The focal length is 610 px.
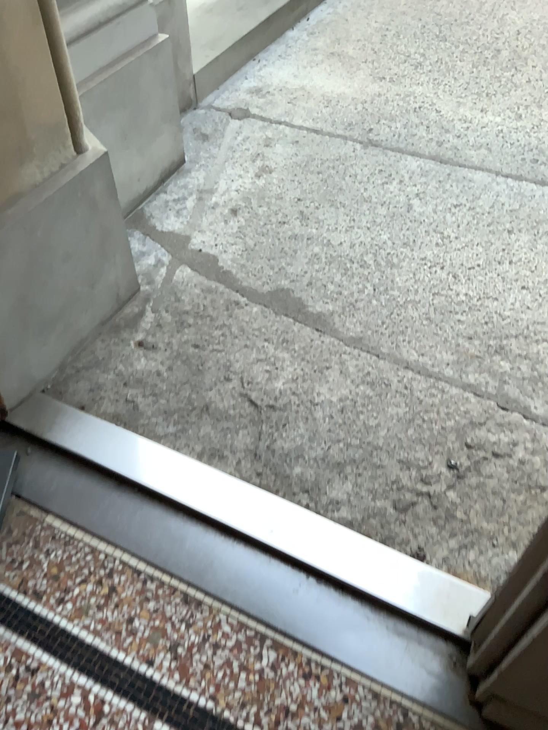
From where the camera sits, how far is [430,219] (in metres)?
2.17

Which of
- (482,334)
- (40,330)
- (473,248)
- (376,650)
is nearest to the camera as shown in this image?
(376,650)

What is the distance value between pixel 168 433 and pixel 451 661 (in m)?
0.82

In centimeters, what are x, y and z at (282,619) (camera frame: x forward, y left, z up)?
(124, -2, -53)

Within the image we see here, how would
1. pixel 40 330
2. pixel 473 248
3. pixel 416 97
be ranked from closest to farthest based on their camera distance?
pixel 40 330 < pixel 473 248 < pixel 416 97

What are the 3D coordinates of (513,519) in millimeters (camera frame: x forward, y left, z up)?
(1375, -543, -364)

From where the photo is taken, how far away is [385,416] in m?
1.59

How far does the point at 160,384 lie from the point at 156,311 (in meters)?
0.30

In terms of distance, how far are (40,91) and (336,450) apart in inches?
42.1

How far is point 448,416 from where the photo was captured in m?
1.59

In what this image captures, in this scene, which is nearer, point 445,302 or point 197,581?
point 197,581

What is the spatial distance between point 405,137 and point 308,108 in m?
0.48

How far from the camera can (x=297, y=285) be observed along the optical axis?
6.40ft

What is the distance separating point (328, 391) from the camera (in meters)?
1.64

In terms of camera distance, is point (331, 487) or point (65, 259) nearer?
point (331, 487)

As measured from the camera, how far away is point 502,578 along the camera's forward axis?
40.0 inches

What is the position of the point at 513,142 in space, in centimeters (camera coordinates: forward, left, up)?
(252, -99, 89)

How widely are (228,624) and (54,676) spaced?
343 millimetres

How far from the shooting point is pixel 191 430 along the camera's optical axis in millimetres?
1562

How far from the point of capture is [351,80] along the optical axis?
2939 millimetres

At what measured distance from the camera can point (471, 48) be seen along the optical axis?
3174mm

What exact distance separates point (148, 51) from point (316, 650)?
1851 millimetres

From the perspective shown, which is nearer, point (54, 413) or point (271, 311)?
point (54, 413)
